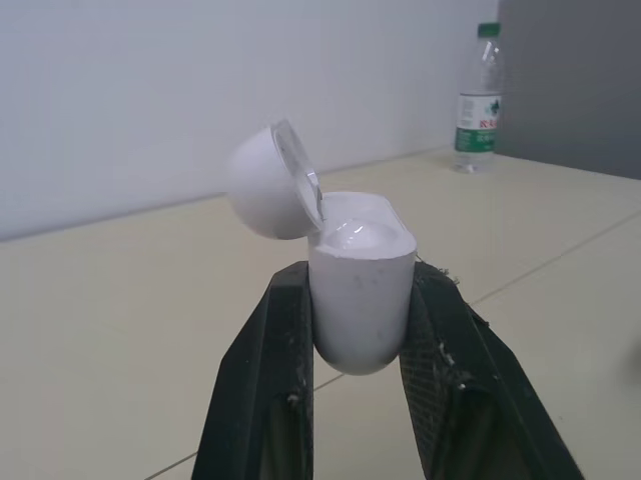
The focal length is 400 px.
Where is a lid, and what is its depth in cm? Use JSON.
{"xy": [274, 190], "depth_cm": 6.7}
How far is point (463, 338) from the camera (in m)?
0.064
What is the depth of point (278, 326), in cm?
6.8
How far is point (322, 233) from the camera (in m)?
0.076
